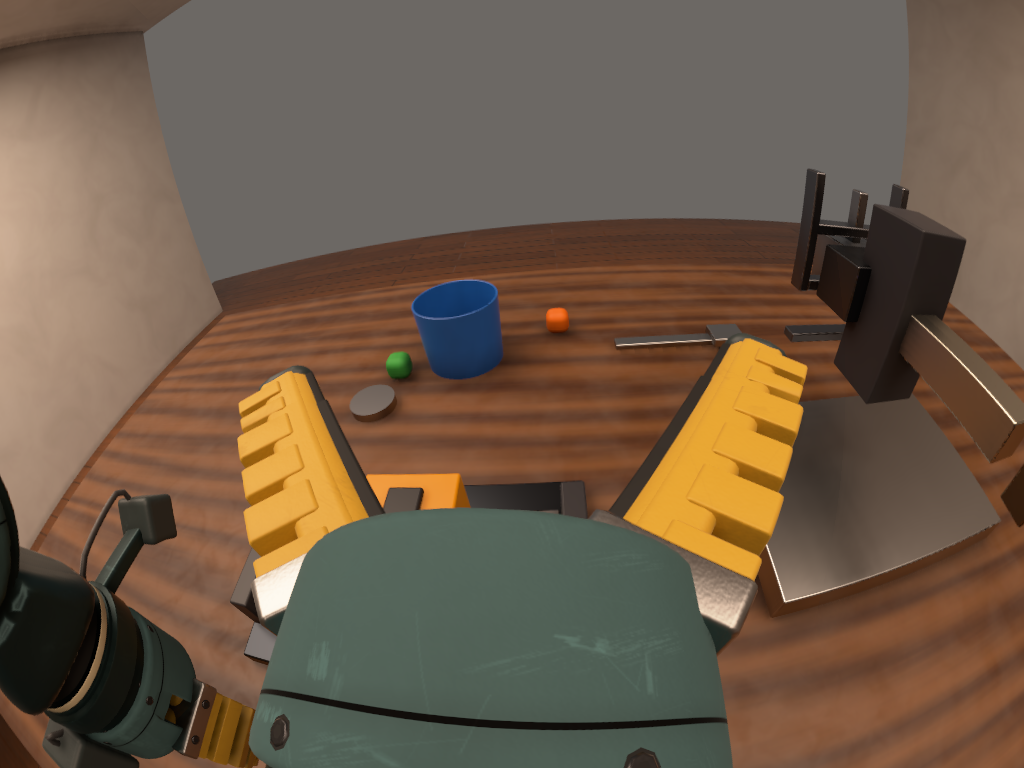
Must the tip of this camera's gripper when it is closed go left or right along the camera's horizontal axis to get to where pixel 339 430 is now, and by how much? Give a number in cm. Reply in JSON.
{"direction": "left", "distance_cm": 4.0}

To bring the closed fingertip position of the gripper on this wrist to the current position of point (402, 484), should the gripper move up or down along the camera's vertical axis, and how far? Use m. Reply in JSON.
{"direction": "down", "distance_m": 0.066}

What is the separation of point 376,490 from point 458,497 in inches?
2.27

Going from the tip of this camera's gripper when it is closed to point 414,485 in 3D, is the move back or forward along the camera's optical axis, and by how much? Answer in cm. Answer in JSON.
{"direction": "forward", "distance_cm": 15.6}

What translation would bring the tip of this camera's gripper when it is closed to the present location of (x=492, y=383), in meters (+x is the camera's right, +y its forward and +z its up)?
(-0.023, 0.374, 0.003)

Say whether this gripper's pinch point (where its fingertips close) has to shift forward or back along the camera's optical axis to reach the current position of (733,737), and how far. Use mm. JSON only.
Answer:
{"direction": "forward", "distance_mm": 55}

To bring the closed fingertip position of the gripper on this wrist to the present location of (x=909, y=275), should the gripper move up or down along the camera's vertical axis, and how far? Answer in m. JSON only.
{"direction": "up", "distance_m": 0.077}

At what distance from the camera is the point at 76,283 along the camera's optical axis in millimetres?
1655

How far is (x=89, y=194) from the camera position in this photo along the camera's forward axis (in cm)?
163.9

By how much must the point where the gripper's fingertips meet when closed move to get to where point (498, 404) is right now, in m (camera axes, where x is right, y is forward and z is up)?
(-0.015, 0.342, -0.020)

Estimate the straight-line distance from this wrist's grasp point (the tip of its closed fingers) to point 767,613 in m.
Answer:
0.272

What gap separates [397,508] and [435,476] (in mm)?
36

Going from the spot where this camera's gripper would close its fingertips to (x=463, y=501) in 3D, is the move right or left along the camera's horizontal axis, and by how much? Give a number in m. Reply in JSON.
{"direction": "left", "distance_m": 0.034}

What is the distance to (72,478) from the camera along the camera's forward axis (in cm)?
158.4

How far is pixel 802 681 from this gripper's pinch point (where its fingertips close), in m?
0.286

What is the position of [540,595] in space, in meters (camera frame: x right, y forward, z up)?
(0.003, 0.038, -0.020)

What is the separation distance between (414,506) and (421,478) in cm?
2.7

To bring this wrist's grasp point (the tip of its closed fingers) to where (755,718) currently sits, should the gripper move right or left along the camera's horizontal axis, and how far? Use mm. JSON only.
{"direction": "right", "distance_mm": 154}

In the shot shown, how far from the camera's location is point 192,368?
637mm

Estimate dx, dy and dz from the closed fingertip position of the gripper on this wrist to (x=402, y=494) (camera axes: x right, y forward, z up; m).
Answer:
(-0.072, 0.145, -0.070)
